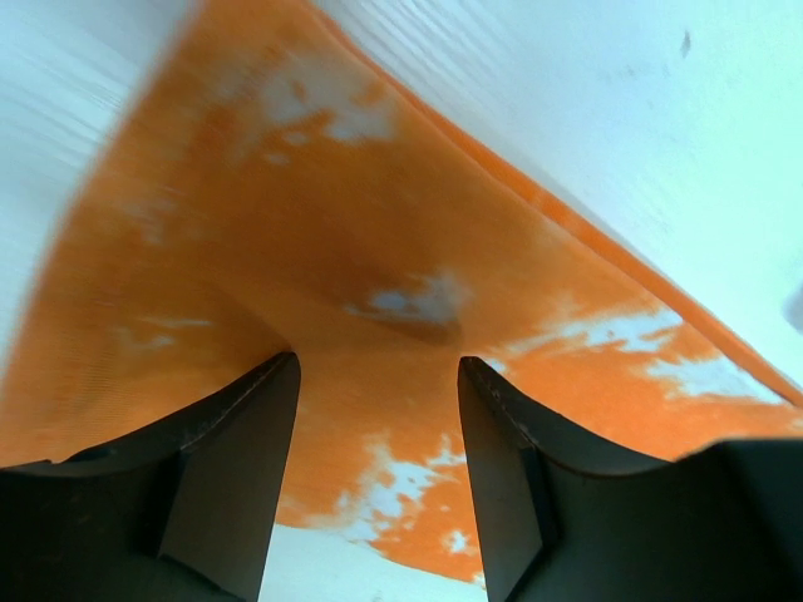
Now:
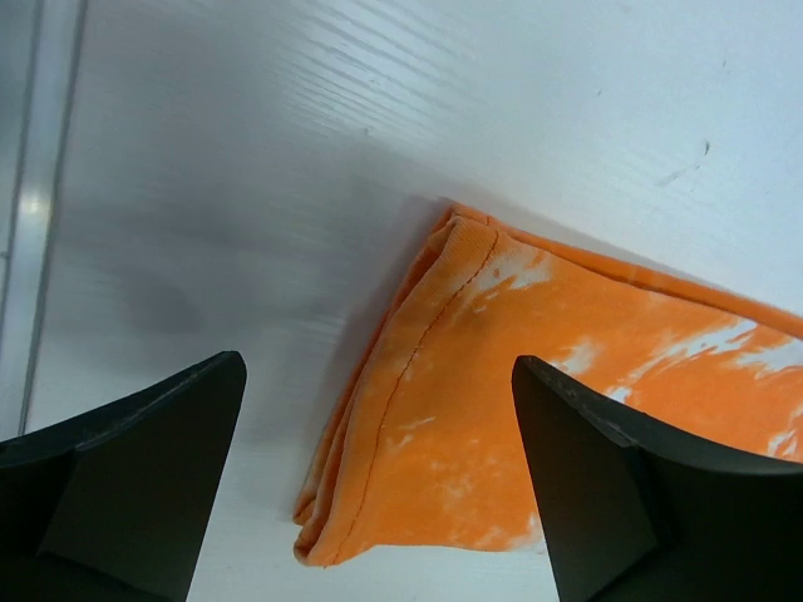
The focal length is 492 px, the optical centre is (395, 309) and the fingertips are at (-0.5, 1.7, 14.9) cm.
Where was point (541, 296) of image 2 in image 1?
[377, 168]
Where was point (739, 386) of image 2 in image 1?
[644, 403]
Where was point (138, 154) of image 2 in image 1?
out of view
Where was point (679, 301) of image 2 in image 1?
[587, 250]
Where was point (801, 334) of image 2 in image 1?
[731, 354]
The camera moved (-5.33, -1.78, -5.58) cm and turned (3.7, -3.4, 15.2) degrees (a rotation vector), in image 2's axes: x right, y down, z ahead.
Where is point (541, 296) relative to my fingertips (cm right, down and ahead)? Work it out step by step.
Same point in image 1: (377, 168)
Lens distortion: small
With the camera's turn undone = (377, 168) rotated by (-3.7, 3.4, -15.2) degrees = (374, 207)
Disparity in x = 374 - 541 = -167 px
Pixels from centre = 374 - 395 = -21 px
Depth = (focal length * move right - pixels from centre * move ahead) / disparity = (492 * (-5.33) - (-21) * (-5.58)) / (-167) = (-2622.36 - 117.18) / (-167) = -2739.54 / (-167) = 16.4 cm
Right of the camera = (x - centre x) * depth / focal length = (541 - 395) * 16.4 / 492 = 4.9 cm
Down from the camera = (y - centre y) * depth / focal length = (296 - 309) * 16.4 / 492 = -0.4 cm
From the fingertips = (right, down, depth) - fingertips = (4.9, -0.4, 16.4) - (-0.5, 1.7, 14.9) = (5.4, -2.1, 1.5) cm
Would closing now pinch that exact spot? no
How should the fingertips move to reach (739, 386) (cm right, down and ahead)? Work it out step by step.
Same point in image 1: (644, 403)
Lens distortion: small, but there's too little parallax to triangulate reliably
Depth ~ 23.9 cm
Right of the camera ~ 17.0 cm
Down from the camera ~ 3.8 cm
From the fingertips = (right, down, depth) - fingertips = (17.0, 3.8, 23.9) - (-0.5, 1.7, 14.9) = (17.5, 2.1, 9.0) cm
Would closing now pinch that exact spot? no
